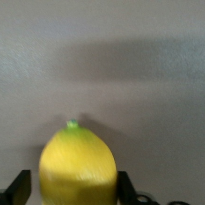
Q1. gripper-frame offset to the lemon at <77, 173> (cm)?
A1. right: 0.5, up: 2.5 and back: 3.8

